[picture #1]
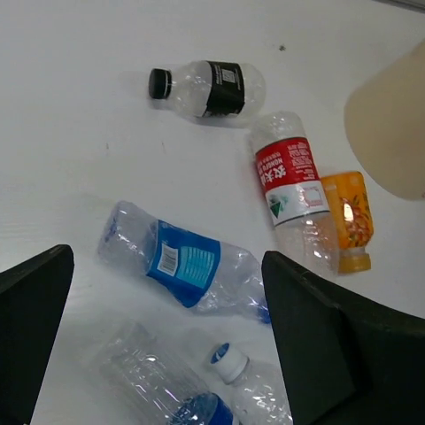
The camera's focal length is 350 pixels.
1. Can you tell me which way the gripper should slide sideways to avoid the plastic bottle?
Left.
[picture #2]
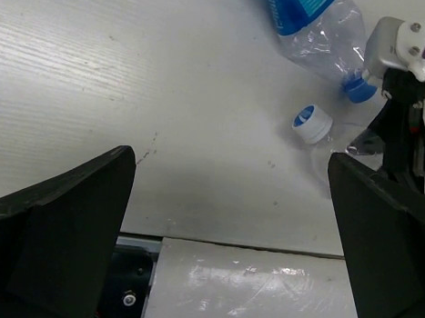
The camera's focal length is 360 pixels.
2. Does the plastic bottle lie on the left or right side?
Right.
